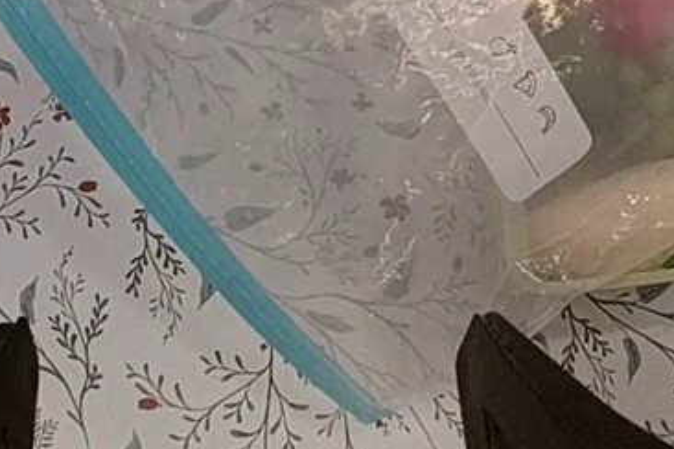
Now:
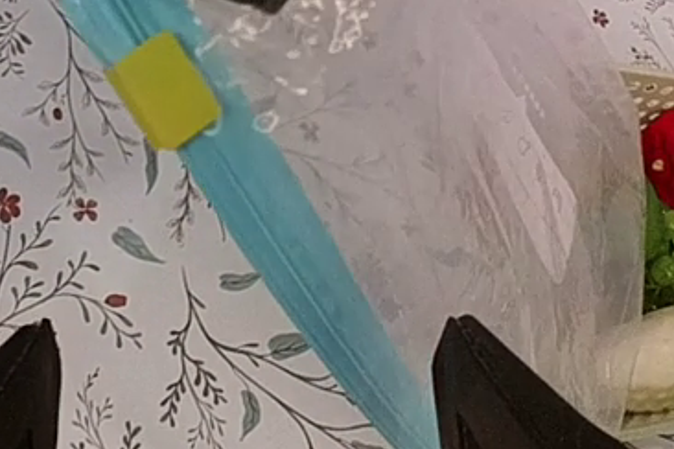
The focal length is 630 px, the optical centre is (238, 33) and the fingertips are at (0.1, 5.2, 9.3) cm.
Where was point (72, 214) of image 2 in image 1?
[52, 117]
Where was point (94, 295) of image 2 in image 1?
[70, 183]
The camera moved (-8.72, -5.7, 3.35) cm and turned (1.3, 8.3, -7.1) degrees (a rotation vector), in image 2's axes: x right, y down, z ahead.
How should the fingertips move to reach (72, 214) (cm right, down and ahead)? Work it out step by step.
In image 1: (52, 117)
Lens distortion: small
Without the rotation = (52, 117) rotated by (-1.3, -8.3, 7.1) degrees = (-64, 106)
Disparity in x = -64 - 72 = -136 px
Pixels from centre = -64 - 238 = -302 px
Depth = (focal length * move right - pixels from centre * move ahead) / disparity = (630 * (-8.72) - (-302) * 3.35) / (-136) = (-5493.6 - (-1011.7)) / (-136) = -4481.9 / (-136) = 33.0 cm
Right of the camera ~ -9.1 cm
Down from the camera ~ 10.0 cm
Offset = (right, down, depth) - fingertips = (-9.1, 10.0, 33.0) - (0.1, 5.2, 9.3) = (-9.2, 4.8, 23.7) cm
Would the fingertips close on that exact spot? no
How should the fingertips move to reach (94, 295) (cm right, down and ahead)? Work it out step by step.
In image 1: (70, 183)
Lens distortion: large, but it mostly cancels out here
Without the rotation = (70, 183) rotated by (-1.3, -8.3, 7.1) degrees = (-53, 178)
Disparity in x = -53 - 94 = -147 px
Pixels from centre = -53 - 238 = -291 px
Depth = (focal length * move right - pixels from centre * move ahead) / disparity = (630 * (-8.72) - (-291) * 3.35) / (-147) = (-5493.6 - (-974.85)) / (-147) = -4518.75 / (-147) = 30.7 cm
Right of the camera ~ -7.6 cm
Down from the camera ~ 13.8 cm
Offset = (right, down, depth) - fingertips = (-7.6, 13.8, 30.7) - (0.1, 5.2, 9.3) = (-7.7, 8.6, 21.4) cm
Would the fingertips close on that exact spot? no
